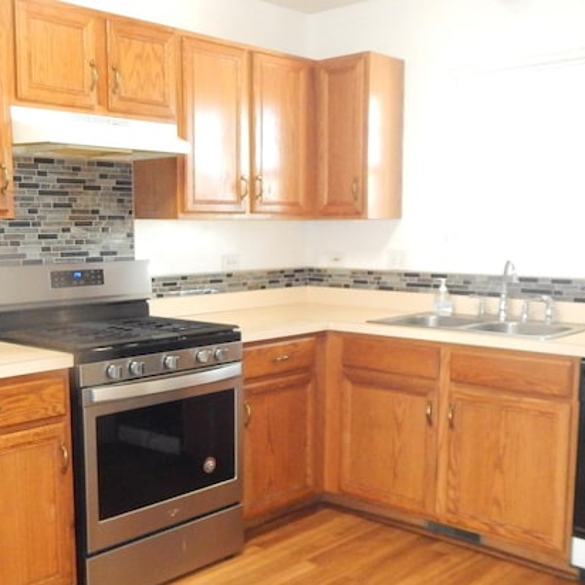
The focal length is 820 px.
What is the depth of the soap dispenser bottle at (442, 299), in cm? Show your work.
Endpoints: (444, 277), (444, 316)
Actual size ~ 18.0 cm
Size in pixels = 316 - 277 = 39 px
Depth = focal length * actual size / size in pixels = 820 * 18.0 / 39 = 378.5 cm
